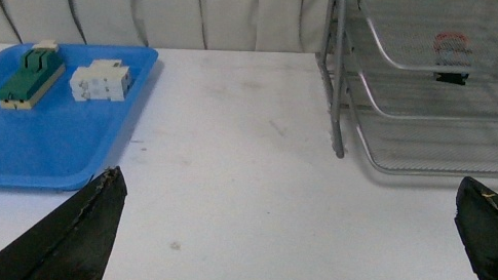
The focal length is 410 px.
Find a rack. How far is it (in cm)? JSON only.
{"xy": [428, 57], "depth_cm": 39.1}
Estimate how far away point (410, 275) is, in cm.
36.9
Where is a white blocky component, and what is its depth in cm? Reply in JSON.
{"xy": [105, 80], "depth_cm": 59.4}
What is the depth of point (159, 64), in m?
0.717
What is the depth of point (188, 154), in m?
0.512
